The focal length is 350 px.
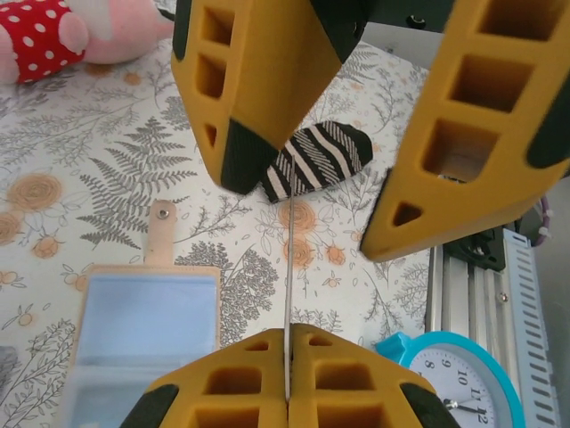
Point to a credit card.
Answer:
[290, 267]

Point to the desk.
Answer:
(107,177)

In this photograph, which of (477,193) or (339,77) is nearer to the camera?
(477,193)

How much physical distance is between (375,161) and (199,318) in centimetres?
27.9

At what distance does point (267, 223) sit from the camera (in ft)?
1.130

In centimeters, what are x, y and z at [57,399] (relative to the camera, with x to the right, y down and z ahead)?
(-14.9, 12.3, 23.1)

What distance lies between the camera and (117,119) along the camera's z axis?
0.368 meters

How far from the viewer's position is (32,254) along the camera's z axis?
0.903 ft

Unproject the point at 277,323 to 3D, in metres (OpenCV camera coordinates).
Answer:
(-0.003, 0.091, 0.294)

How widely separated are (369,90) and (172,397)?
1.698ft

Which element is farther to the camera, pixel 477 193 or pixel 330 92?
pixel 330 92

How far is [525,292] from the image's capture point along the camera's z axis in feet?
1.238

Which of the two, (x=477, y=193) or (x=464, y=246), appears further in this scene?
(x=464, y=246)

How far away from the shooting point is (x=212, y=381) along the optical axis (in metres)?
0.068

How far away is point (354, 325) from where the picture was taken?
31.0 centimetres

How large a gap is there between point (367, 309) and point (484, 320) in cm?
12.7

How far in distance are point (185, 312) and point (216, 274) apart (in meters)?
0.042

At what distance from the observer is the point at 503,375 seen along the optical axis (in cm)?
27.2

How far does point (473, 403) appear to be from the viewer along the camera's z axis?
267 millimetres
